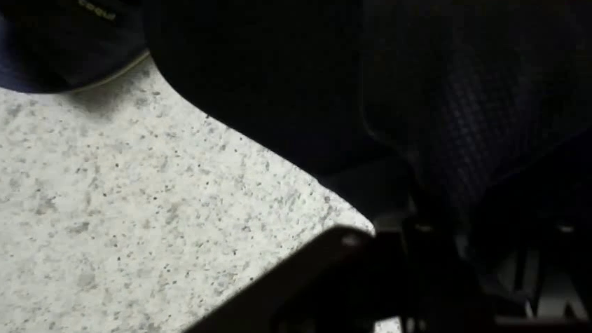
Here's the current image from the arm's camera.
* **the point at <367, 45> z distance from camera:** 15.7 cm
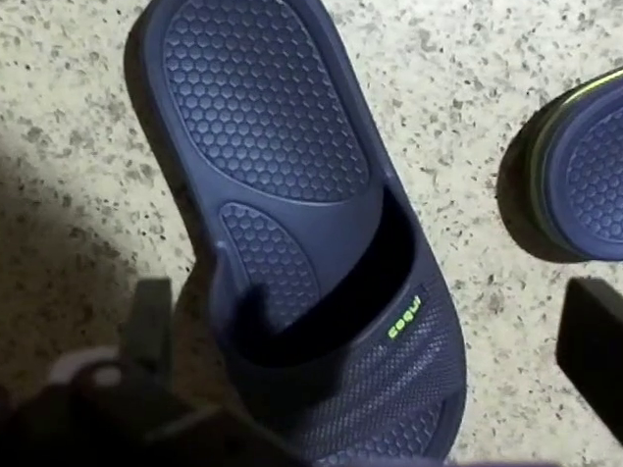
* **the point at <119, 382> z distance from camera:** 10.7 cm
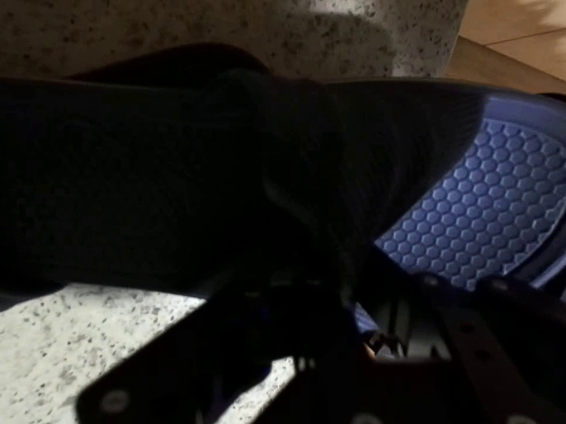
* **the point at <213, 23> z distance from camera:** 21.9 cm
